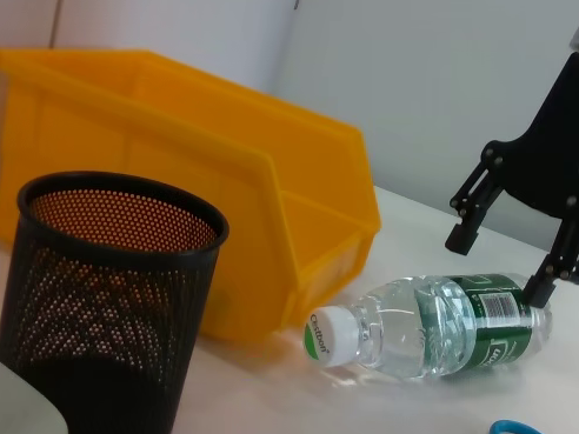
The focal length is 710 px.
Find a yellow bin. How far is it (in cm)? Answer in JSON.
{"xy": [177, 160], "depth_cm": 38.8}
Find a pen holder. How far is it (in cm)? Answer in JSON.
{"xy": [105, 301], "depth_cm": 27.1}
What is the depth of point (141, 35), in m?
0.58
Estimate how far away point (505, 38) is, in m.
0.81
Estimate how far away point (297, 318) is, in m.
0.41
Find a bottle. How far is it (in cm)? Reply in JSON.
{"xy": [427, 328], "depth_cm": 41.7}
